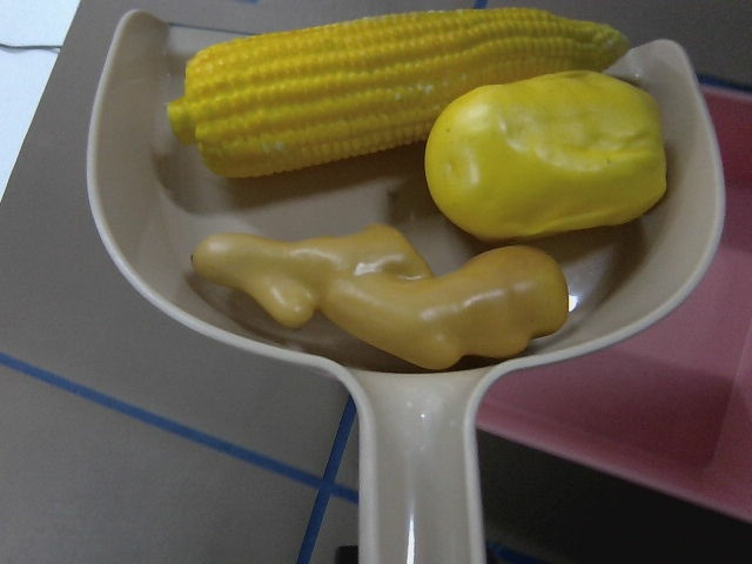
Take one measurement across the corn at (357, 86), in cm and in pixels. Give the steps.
True size ≈ 17.3 cm
Endpoints: (170, 121), (624, 37)
Size in the image = √((624 - 170)² + (121 - 37)²) = 462 px
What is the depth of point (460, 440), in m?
0.132
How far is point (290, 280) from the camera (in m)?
0.171
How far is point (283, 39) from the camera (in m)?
0.189
